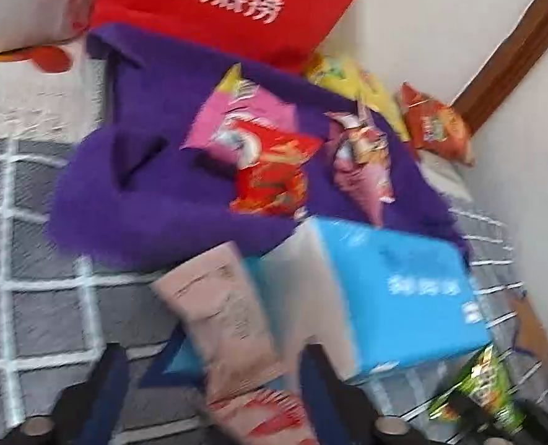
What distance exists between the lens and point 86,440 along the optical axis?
0.065 meters

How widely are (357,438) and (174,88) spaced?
11.95 inches

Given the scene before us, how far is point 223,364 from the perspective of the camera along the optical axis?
16.9cm

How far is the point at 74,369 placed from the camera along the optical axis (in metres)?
0.141

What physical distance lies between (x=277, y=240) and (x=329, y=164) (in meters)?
0.130

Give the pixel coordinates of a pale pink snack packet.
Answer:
(239, 351)

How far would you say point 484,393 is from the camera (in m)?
0.239

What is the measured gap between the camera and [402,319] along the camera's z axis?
191 millimetres

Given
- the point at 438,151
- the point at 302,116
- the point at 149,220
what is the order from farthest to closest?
the point at 438,151
the point at 302,116
the point at 149,220

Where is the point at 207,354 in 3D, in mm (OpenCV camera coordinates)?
(-30, 63, 171)

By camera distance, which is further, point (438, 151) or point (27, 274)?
point (438, 151)

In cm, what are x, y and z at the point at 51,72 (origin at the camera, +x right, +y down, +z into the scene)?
(-17.3, -12.7, 25.2)

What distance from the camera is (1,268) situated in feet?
0.473

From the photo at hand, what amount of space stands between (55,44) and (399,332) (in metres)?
0.354

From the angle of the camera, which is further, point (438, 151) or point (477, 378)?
point (438, 151)

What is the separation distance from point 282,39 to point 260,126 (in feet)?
0.582

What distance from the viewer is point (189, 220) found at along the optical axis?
18.4cm

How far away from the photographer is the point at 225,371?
16.9 cm
